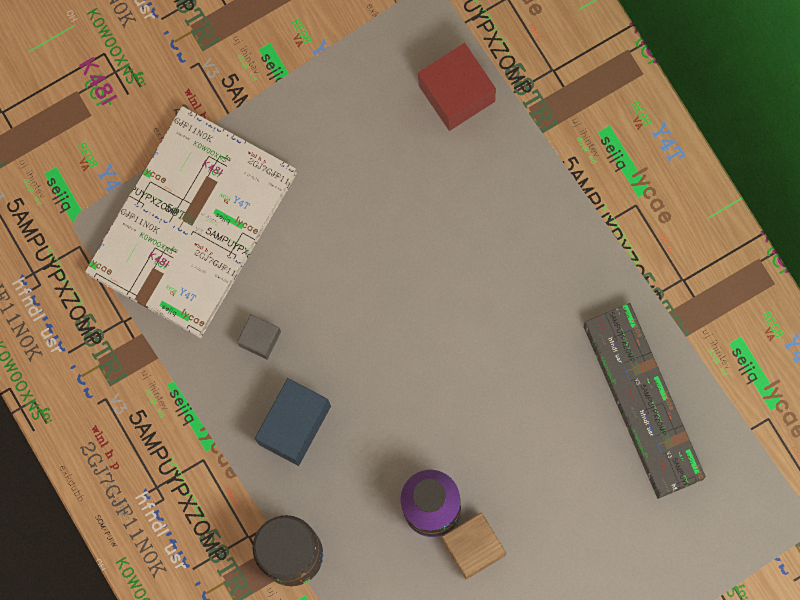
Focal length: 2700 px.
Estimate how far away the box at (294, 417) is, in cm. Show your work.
Actual span ~ 6.8 cm
Endpoints: (276, 453), (309, 390)
Apparent span = sqrt((309 - 276)**2 + (453 - 390)**2) = 71 px
Distance = focal length * actual span / apparent span = 2700 * 6.8 / 71 = 258.6 cm
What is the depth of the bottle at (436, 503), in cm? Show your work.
Actual span ~ 5.5 cm
Endpoints: (401, 503), (460, 503)
Apparent span = 460 - 401 = 59 px
Distance = focal length * actual span / apparent span = 2700 * 5.5 / 59 = 251.7 cm
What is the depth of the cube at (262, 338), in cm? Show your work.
Actual span ~ 3.3 cm
Endpoints: (243, 329), (274, 344)
Apparent span = sqrt((274 - 243)**2 + (344 - 329)**2) = 34 px
Distance = focal length * actual span / apparent span = 2700 * 3.3 / 34 = 262.1 cm
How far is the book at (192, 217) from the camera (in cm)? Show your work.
Actual span ~ 19.1 cm
Endpoints: (142, 305), (239, 138)
Apparent span = sqrt((239 - 142)**2 + (305 - 138)**2) = 193 px
Distance = focal length * actual span / apparent span = 2700 * 19.1 / 193 = 267.2 cm
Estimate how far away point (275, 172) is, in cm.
266.3
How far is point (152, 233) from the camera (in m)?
2.656
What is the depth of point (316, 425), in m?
2.605
